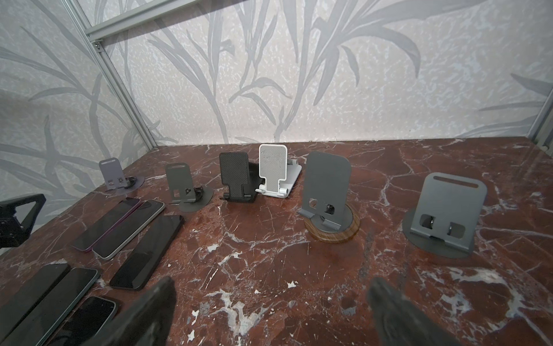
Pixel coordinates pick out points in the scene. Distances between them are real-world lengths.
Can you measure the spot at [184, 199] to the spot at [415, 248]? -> 42.8 centimeters
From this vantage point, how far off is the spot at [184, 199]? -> 43.2 centimeters
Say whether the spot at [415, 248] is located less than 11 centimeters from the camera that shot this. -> No
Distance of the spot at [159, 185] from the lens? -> 57.1 centimeters
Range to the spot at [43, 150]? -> 58.9 centimeters
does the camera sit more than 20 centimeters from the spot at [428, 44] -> Yes
